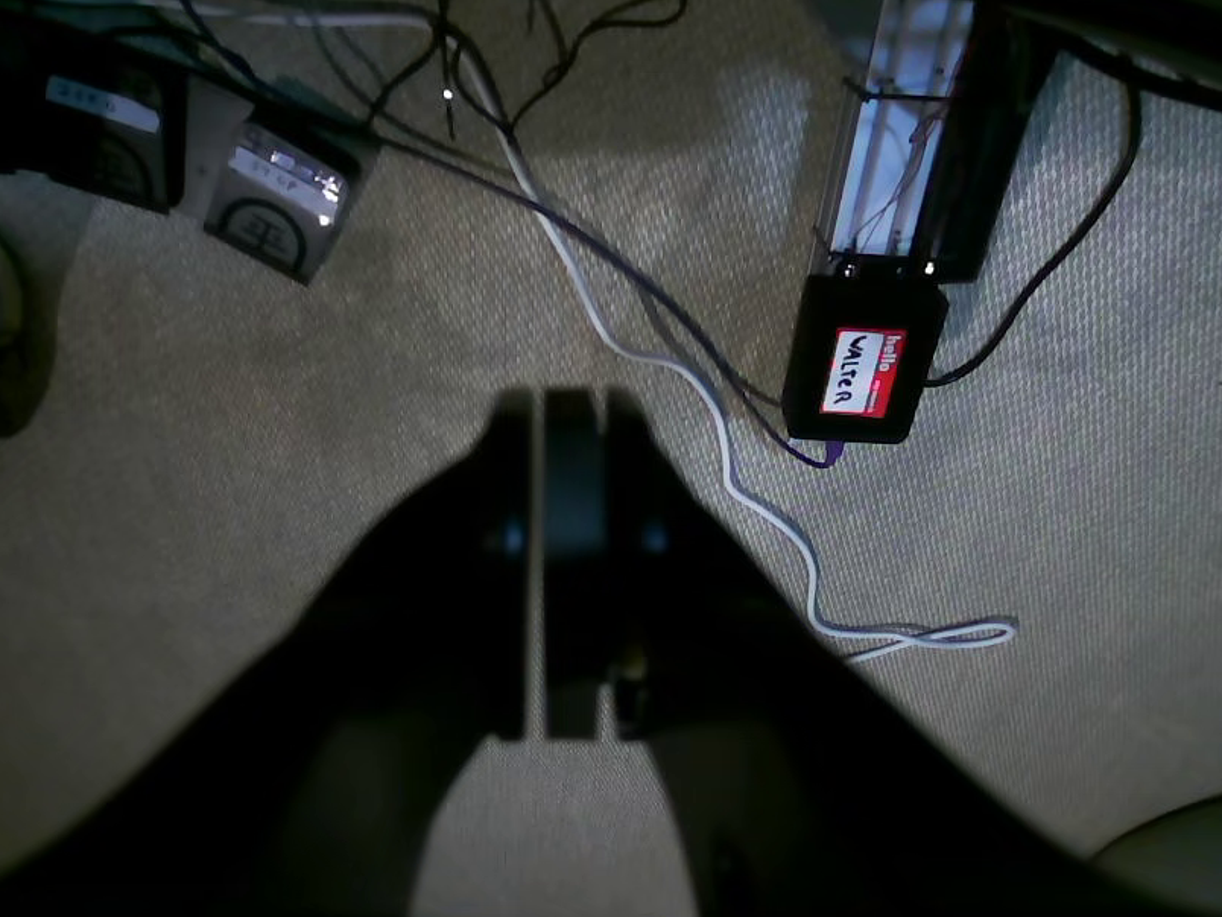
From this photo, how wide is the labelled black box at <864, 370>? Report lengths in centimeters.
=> Just about 10.2 cm.
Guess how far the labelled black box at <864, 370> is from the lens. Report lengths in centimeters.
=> Depth: 63.0 cm.
